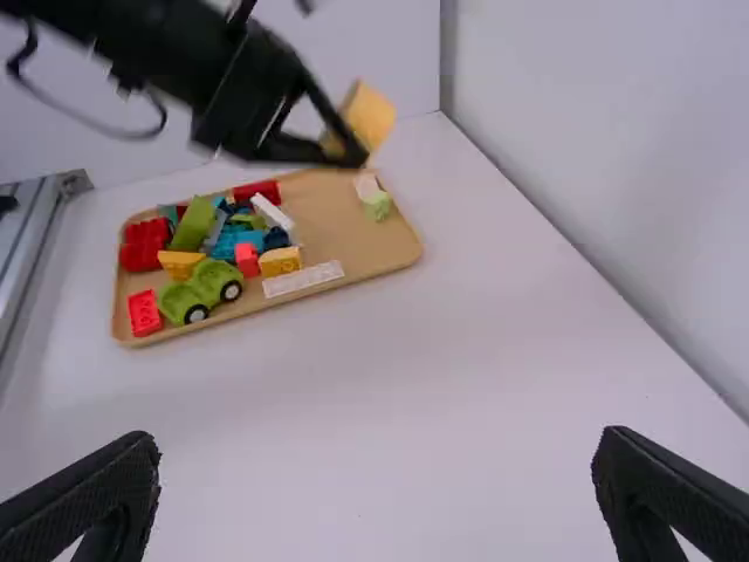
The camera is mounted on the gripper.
**If the held yellow block at (371, 114) tows the red block at (143, 313) behind it, which way is the pair heading in the image, left or right?**
right

**Sweeping your eyes across from the left edge, would the red block at (143, 313) be seen after or before the midpoint?**
before

**Sorting objects by depth in ascending order, with depth measured from the camera, which comes last, the held yellow block at (371, 114) or the red block at (143, 313)?**
the red block

**Would a stick that only spans the distance from the camera to the red block at (143, 313) be long enough to touch the held yellow block at (371, 114) from the camera?**
yes

